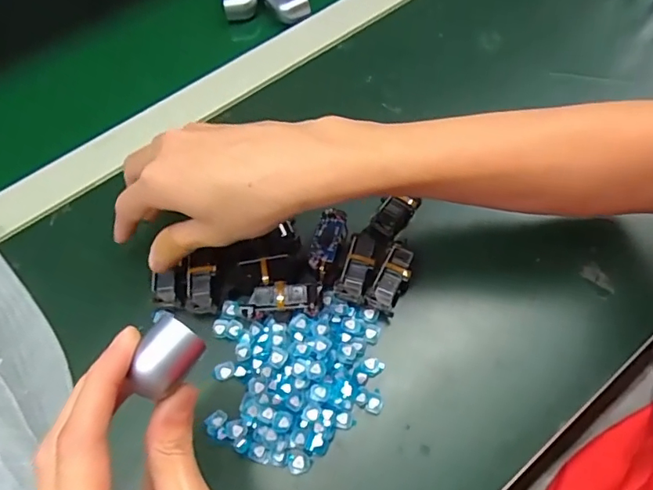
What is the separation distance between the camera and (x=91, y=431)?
0.624 ft

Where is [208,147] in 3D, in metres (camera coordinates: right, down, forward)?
(-0.063, -0.052, 0.279)

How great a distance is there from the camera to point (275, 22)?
1.676 ft

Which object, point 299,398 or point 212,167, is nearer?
point 212,167

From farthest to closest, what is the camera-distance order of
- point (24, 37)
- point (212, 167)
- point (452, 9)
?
point (24, 37) > point (452, 9) > point (212, 167)

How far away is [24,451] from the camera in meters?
0.283

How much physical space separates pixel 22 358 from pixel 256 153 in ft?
0.708

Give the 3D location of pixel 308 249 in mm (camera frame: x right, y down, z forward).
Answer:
(-12, 3, 362)

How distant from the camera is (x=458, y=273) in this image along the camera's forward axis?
38.8cm

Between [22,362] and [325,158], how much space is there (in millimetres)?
244

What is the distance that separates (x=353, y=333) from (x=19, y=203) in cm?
27.8

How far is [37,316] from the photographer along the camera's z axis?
352 mm

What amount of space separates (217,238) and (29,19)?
73.3 cm

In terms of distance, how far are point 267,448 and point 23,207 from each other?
0.268 m

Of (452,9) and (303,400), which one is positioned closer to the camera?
(303,400)

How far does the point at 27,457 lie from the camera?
0.925 feet

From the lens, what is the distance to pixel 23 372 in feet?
1.114

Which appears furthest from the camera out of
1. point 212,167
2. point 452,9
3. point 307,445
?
point 452,9

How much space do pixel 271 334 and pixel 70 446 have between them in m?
0.168

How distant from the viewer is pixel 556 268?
370mm

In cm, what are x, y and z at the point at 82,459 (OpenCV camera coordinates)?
(-8.7, 7.7, 18.7)

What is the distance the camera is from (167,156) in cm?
28.1

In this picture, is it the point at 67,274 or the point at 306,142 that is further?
the point at 67,274
